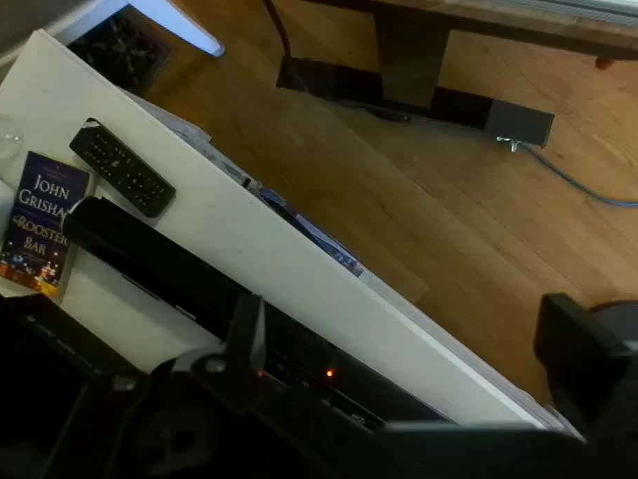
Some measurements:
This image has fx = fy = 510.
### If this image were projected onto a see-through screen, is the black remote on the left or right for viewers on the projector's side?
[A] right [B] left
B

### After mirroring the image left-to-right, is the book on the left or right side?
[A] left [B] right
B

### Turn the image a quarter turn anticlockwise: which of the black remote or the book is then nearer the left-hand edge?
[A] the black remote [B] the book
A

